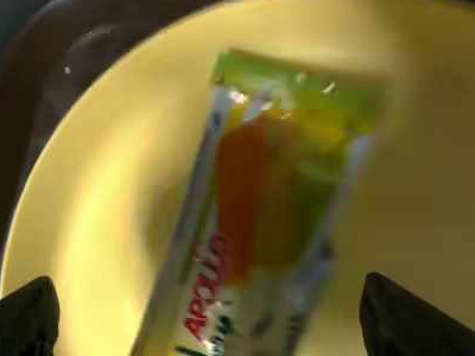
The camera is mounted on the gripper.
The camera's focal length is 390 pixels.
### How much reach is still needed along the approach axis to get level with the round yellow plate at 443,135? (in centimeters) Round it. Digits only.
3

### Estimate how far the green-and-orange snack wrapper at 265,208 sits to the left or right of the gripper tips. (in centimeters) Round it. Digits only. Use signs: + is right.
+2

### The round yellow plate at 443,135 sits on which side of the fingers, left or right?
right

